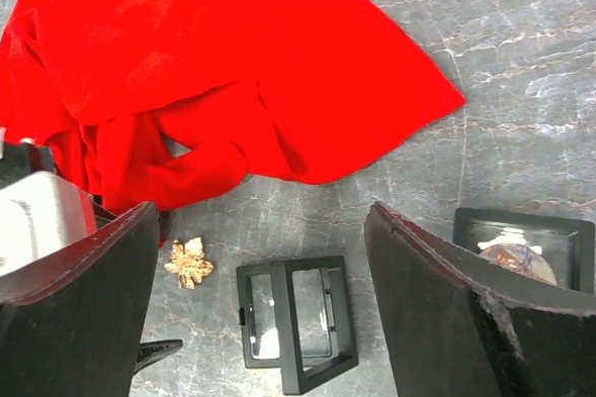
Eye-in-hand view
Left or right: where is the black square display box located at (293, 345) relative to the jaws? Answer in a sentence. To reach the black square display box located at (293, 345), the hand has to go right.
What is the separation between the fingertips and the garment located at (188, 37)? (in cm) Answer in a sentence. The gap from the gripper tips to the garment located at (188, 37) is around 26.1 centimetres.
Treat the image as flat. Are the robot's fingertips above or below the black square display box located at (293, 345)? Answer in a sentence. In the image, the robot's fingertips are above the black square display box located at (293, 345).
